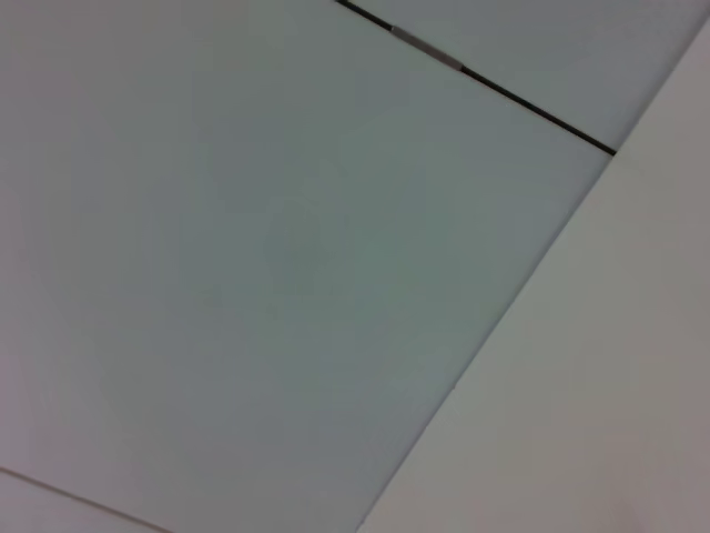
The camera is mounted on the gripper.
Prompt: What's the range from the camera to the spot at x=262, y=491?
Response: 517 mm

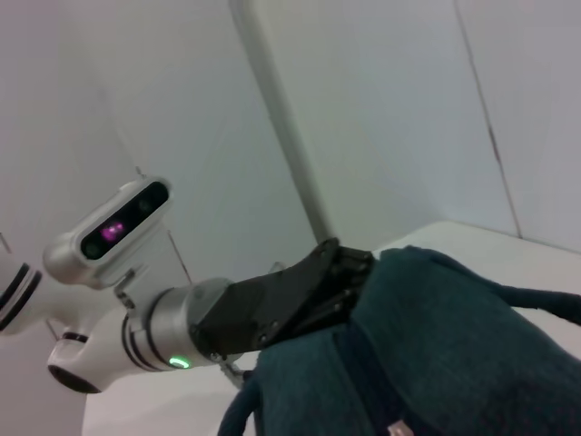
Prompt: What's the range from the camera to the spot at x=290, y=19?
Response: 1100 mm

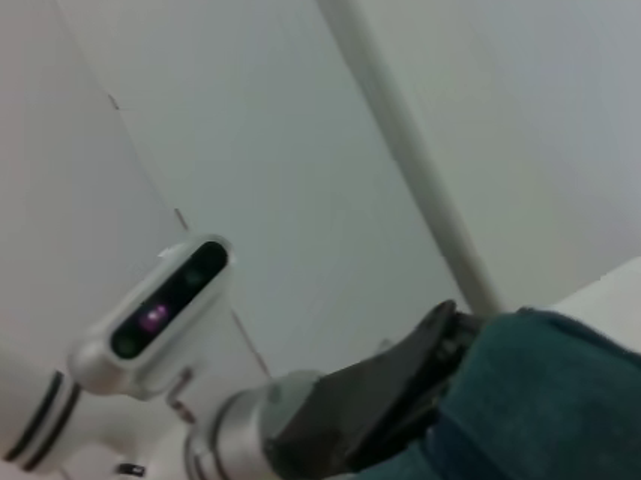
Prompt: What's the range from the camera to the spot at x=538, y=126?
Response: 1029 mm

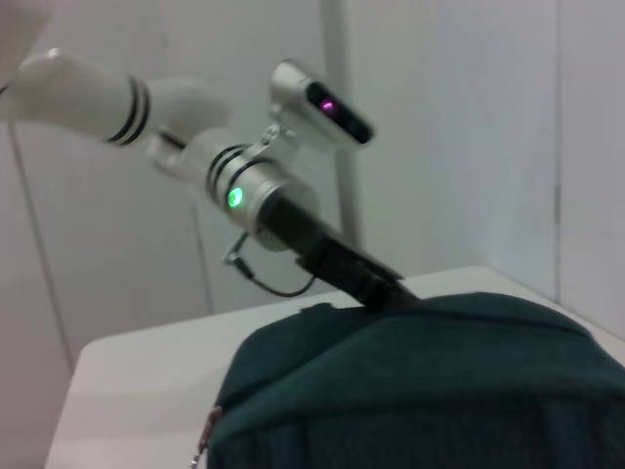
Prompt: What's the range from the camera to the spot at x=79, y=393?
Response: 664 mm

